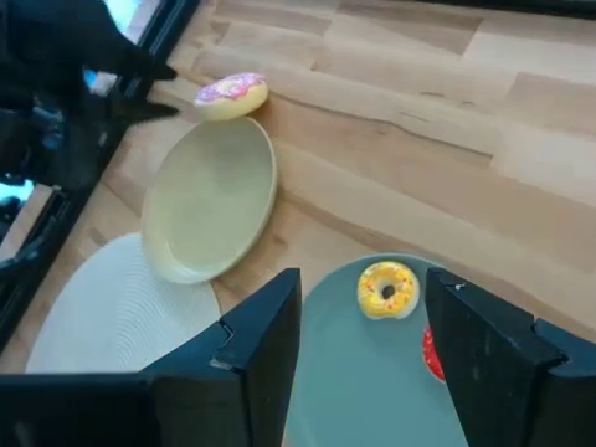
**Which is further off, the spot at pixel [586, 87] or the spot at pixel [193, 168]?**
the spot at pixel [193, 168]

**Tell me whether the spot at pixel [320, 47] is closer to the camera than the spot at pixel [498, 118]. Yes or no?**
no

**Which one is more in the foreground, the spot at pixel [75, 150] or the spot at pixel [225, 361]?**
the spot at pixel [225, 361]

